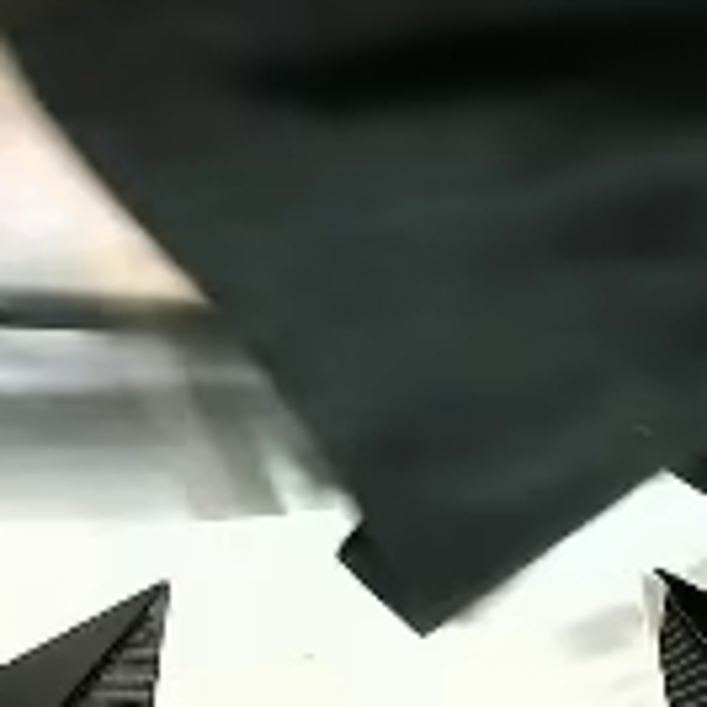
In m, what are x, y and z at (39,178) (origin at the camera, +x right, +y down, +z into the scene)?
(-0.043, -0.024, 0.181)

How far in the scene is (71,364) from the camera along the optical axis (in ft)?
0.698

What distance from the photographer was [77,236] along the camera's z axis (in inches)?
7.58

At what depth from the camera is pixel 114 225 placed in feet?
0.639

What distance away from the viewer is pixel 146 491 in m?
0.248

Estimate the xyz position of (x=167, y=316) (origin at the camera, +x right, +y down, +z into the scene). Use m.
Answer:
(-0.031, -0.006, 0.215)

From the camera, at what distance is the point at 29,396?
213mm

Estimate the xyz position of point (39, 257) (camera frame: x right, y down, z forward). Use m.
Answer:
(-0.046, -0.014, 0.192)

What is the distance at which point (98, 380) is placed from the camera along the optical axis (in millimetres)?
219

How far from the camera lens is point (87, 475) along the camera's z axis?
23.6 cm

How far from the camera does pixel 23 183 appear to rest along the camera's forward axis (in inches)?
7.10

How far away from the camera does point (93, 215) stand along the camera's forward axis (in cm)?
19.1
